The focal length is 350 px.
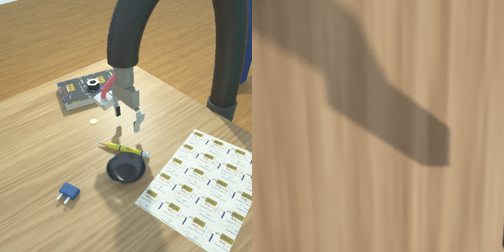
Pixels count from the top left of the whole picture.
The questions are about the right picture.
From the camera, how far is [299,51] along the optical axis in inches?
4.53

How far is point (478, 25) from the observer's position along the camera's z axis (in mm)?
109

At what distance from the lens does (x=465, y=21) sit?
0.358 ft

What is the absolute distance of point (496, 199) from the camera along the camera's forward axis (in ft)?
0.407

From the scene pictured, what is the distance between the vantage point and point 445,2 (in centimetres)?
10.8
